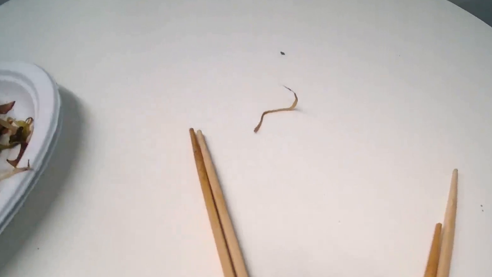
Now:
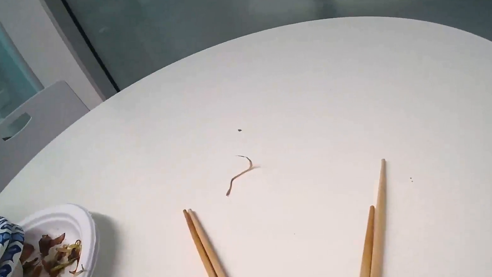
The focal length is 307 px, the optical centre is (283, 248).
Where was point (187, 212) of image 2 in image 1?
[194, 133]
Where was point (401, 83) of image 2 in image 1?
[475, 88]
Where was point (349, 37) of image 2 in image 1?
[422, 9]
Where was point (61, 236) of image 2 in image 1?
[9, 105]
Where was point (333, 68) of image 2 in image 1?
[403, 33]
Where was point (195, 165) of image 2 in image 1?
[215, 73]
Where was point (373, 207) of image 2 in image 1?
[440, 225]
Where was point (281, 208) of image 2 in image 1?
[324, 179]
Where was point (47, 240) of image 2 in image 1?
out of view
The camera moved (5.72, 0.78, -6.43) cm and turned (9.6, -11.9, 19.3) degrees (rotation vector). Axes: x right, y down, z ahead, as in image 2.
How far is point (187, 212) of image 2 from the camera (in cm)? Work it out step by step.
Match in image 1: (194, 133)
Lens distortion: small
Corrected for the turn = (194, 133) rotated by (-9.6, 11.9, -19.3) degrees = (239, 214)
Shift in x = 239 - 187 = 52 px
Pixels from centre = 239 - 283 = -44 px
Depth = (focal length * move right - pixels from centre * move ahead) / shift = (307 * 5.72 - (-44) * (-6.43)) / 52 = (1756.04 - 282.92) / 52 = 1473.12 / 52 = 28.3 cm
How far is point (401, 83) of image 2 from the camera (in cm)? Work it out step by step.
Match in image 1: (475, 88)
Lens distortion: too large to triangulate
Estimated depth ≈ 32.9 cm
